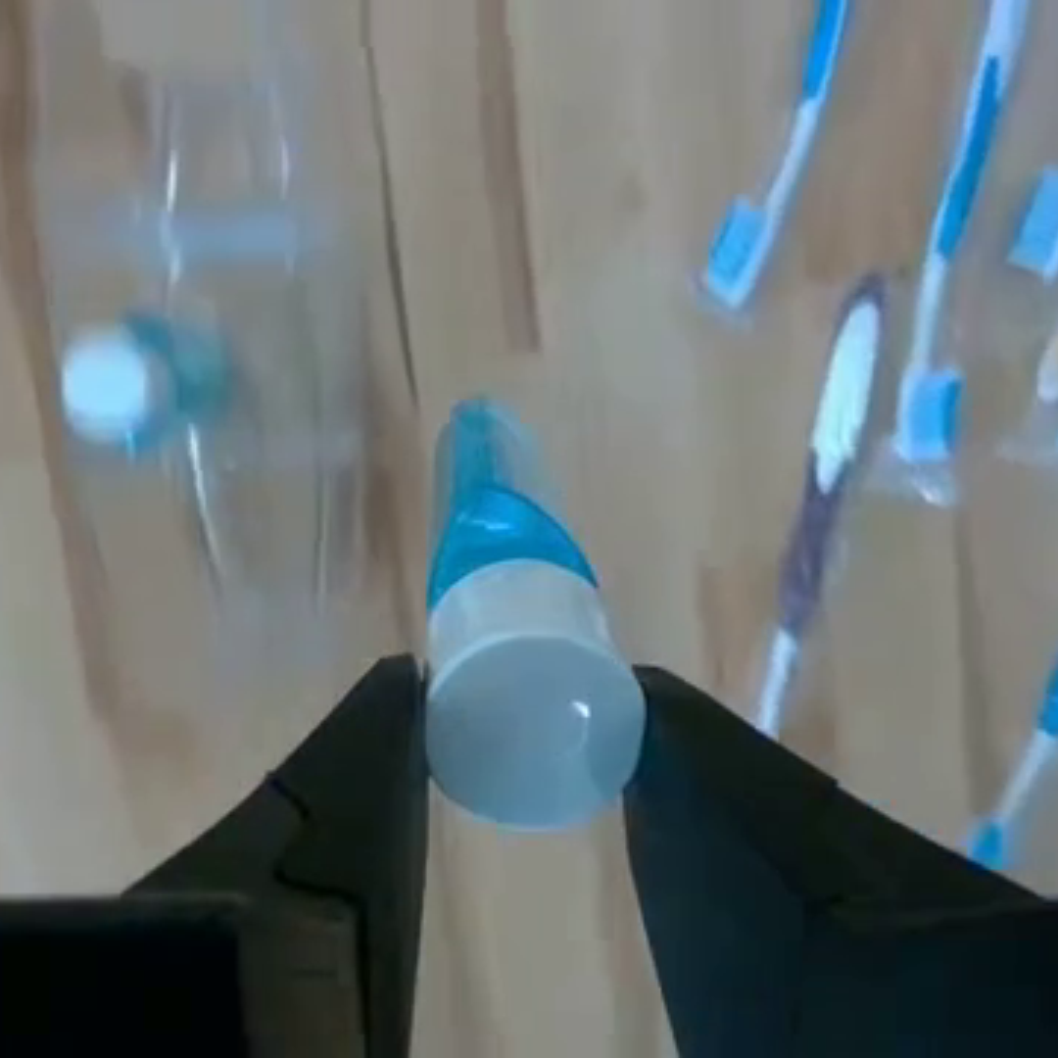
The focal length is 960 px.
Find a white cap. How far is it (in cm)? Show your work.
Position in the image: (533, 692)
Opposite edges: (536, 562), (536, 830)
Apparent size = 830 - 562 = 268 px
Actual size: about 2.7 cm
Distance = focal length * actual size / apparent size = 960 * 2.7 / 268 = 9.7 cm
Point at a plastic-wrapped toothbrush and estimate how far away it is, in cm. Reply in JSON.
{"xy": [750, 233], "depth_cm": 30.0}
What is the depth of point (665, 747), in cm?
8.4
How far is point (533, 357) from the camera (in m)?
0.318
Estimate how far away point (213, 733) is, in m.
0.342
